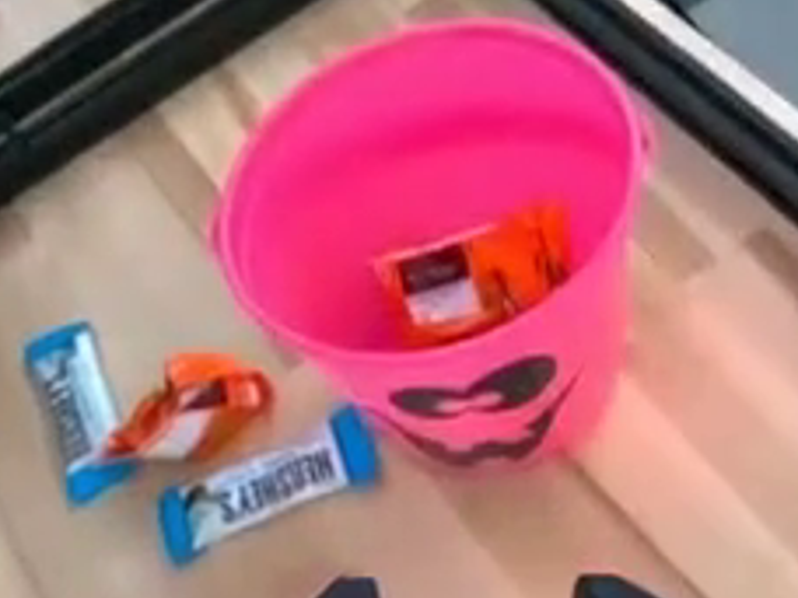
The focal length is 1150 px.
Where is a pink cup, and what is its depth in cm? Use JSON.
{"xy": [467, 120], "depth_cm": 44.4}
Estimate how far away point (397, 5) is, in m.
0.599
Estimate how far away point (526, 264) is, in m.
0.443
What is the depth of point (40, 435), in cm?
52.7
